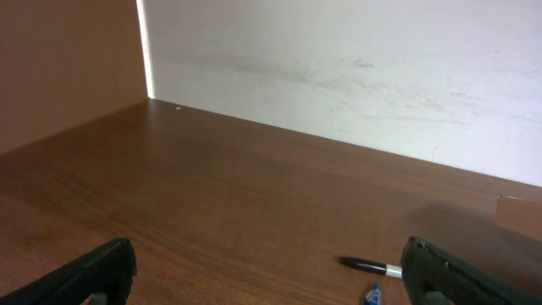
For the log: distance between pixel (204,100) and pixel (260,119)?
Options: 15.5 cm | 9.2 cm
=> 15.5 cm
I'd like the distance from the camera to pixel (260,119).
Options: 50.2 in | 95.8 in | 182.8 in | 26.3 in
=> 26.3 in
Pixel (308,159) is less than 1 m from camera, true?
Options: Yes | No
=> Yes
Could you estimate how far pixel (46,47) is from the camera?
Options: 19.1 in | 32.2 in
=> 19.1 in
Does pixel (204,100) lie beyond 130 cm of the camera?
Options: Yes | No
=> No
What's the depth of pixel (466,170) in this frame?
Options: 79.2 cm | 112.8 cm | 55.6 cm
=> 55.6 cm
